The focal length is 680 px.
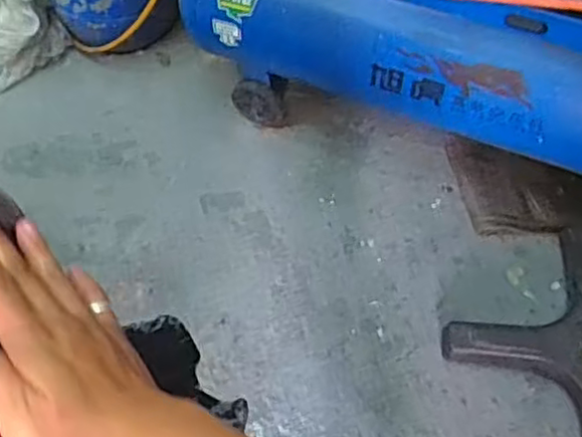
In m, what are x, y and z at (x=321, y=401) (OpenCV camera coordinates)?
(0.064, 0.375, 1.449)

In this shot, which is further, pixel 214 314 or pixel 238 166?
pixel 238 166

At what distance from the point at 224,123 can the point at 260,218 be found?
1.020 feet

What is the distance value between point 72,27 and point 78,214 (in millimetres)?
618

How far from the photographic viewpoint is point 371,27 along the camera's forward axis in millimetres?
1435

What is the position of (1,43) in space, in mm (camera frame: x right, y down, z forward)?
(-807, -489, 1902)

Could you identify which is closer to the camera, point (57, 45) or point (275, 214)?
point (275, 214)

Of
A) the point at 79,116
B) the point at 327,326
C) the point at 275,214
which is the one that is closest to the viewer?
the point at 327,326

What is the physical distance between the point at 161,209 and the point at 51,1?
0.723 metres

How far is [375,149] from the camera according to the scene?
5.924 ft

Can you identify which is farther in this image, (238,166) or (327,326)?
(238,166)

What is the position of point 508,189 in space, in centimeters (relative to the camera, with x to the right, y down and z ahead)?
(55.2, -7.5, 171.5)

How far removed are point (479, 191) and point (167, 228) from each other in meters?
0.784

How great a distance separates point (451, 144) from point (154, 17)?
896mm

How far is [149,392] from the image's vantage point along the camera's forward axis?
424mm

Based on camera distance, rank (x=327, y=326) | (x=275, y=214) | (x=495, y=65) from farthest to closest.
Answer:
(x=275, y=214)
(x=327, y=326)
(x=495, y=65)

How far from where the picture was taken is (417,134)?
5.912ft

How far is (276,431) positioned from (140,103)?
3.115 ft

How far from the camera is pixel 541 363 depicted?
1424 millimetres

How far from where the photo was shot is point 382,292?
5.175 feet

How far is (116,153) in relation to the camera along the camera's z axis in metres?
1.802

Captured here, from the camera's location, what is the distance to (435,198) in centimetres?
170.2

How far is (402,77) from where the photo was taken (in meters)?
1.470
